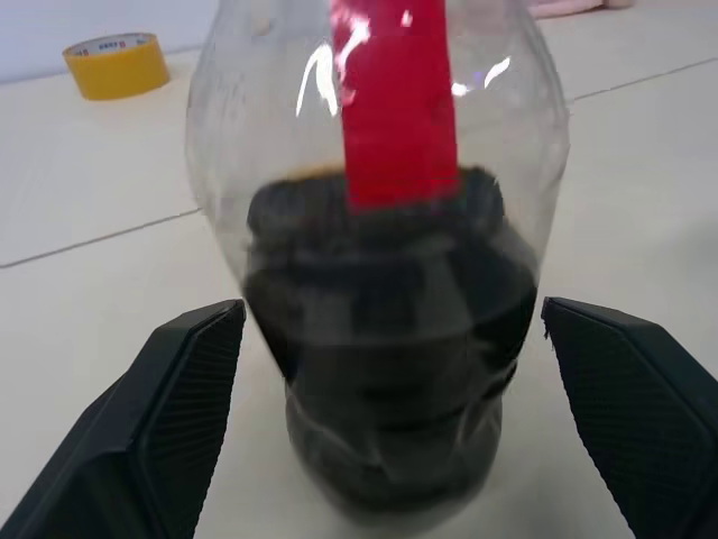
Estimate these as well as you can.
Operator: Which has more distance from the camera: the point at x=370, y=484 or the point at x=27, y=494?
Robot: point at x=370, y=484
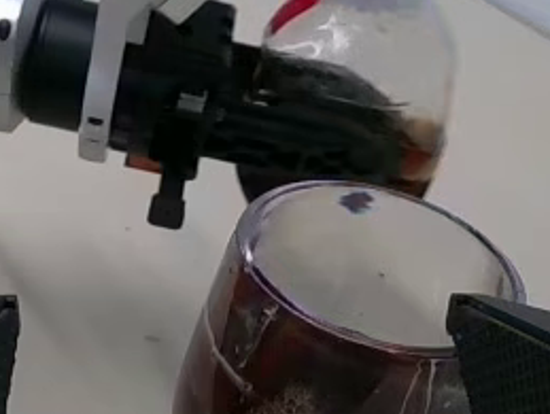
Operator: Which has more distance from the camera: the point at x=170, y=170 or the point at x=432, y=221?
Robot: point at x=170, y=170
